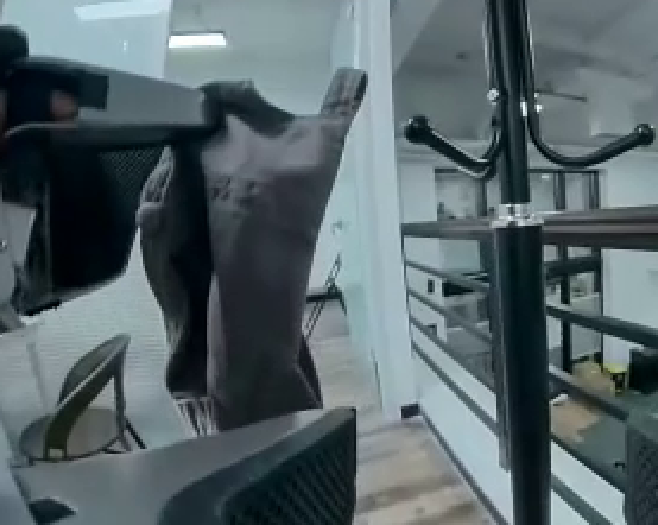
**I'd like the distance from the camera to the grey clothing at [252, 257]. Use centimeters.**
Roughly 17.2 centimetres

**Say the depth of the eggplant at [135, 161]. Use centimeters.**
No eggplant in this image

